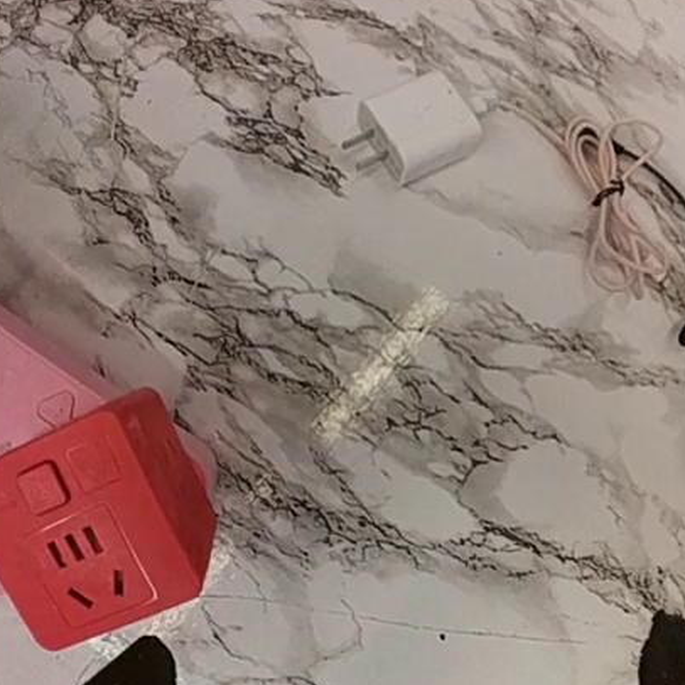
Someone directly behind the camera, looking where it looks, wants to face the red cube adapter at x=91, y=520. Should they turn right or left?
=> left
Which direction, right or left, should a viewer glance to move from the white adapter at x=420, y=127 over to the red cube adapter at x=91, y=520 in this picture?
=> left
